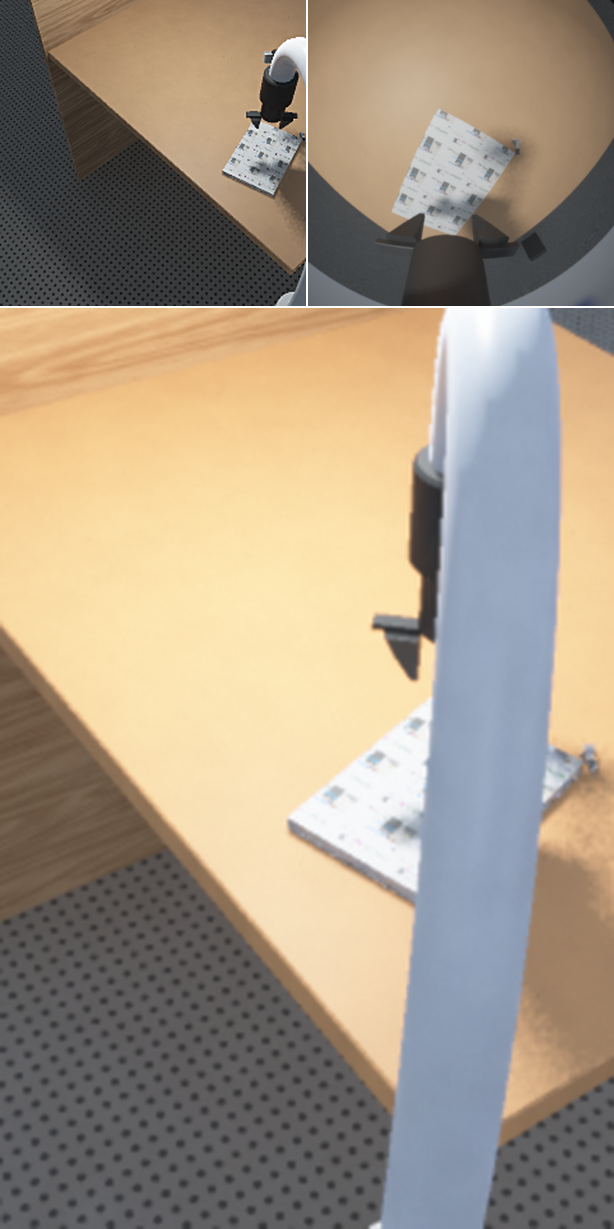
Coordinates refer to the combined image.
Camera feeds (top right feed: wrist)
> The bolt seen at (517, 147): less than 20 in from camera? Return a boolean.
true
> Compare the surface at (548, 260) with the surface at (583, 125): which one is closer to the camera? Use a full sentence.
Weighing the surface at (548, 260) against the surface at (583, 125) for camera distance, the nearer is the surface at (583, 125).
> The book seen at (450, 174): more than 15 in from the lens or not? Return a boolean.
false
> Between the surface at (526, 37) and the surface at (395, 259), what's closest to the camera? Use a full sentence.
Measured from the camera, the closer of the surface at (526, 37) and the surface at (395, 259) is the surface at (526, 37).
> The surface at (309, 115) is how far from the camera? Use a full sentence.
The estimated depth of the surface at (309, 115) from the camera is 6.8 in.
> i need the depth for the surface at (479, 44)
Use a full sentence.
Relative to the camera, the surface at (479, 44) sits at a depth of 7.4 in.
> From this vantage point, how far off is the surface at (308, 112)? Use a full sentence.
The distance between the camera and the surface at (308, 112) comes out to 6.8 in.
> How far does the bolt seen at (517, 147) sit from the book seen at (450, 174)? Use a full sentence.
Taking depth into account, the book seen at (450, 174) and the bolt seen at (517, 147) are 4.6 in apart.
